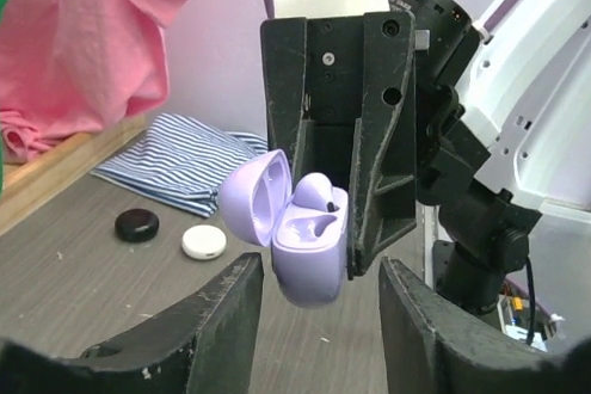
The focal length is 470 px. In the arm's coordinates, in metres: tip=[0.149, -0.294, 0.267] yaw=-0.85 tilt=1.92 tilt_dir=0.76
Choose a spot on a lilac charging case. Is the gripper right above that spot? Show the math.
Lilac charging case: at (307, 238)
Spot straight below the gripper: (318, 263)
Gap right in the picture ≈ -0.005 m
Gap up in the picture ≈ -0.007 m (measured parallel to the ground, though from here the point appears above the landing spot)
Picture right, in the arm's axes = (cos(yaw), sin(yaw)) = (cos(-0.85), sin(-0.85)) = (0.660, -0.751)
Picture up, in the arm's axes = (-sin(yaw), cos(yaw)) = (0.751, 0.660)
Move = gap right × picture right + gap up × picture up = -0.005 × (0.660, -0.751) + (-0.007) × (0.751, 0.660) = (-0.009, -0.001) m
Target = tip + move = (0.149, -0.294) + (-0.009, -0.001) = (0.140, -0.295) m
Distance to move = √((-0.009)² + (-0.001)²) = 0.009 m
Lined up (within 0.02 m)? 0.009 < 0.02, so yes
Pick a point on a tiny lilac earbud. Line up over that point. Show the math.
Tiny lilac earbud: at (313, 194)
Spot straight below the gripper: (318, 263)
Gap right in the picture ≈ -0.003 m
Gap up in the picture ≈ 0.013 m
Picture right, in the arm's axes = (cos(yaw), sin(yaw)) = (cos(-0.85), sin(-0.85)) = (0.660, -0.751)
Picture up, in the arm's axes = (-sin(yaw), cos(yaw)) = (0.751, 0.660)
Move = gap right × picture right + gap up × picture up = -0.003 × (0.660, -0.751) + 0.013 × (0.751, 0.660) = (0.008, 0.011) m
Target = tip + move = (0.149, -0.294) + (0.008, 0.011) = (0.157, -0.283) m
Distance to move = √(0.008² + 0.011²) = 0.014 m
Already lined up (within 0.02 m)? 0.014 < 0.02, so yes
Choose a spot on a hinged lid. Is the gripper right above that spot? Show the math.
Hinged lid: at (254, 194)
Spot straight below the gripper: (318, 263)
Gap right in the picture ≈ -0.020 m
Gap up in the picture ≈ -0.002 m
Picture right, in the arm's axes = (cos(yaw), sin(yaw)) = (cos(-0.85), sin(-0.85)) = (0.660, -0.751)
Picture up, in the arm's axes = (-sin(yaw), cos(yaw)) = (0.751, 0.660)
Move = gap right × picture right + gap up × picture up = -0.020 × (0.660, -0.751) + (-0.002) × (0.751, 0.660) = (-0.015, 0.014) m
Target = tip + move = (0.149, -0.294) + (-0.015, 0.014) = (0.134, -0.280) m
Distance to move = √((-0.015)² + 0.014²) = 0.021 m
Lined up (within 0.02 m)? 0.021 ≥ 0.02, so no
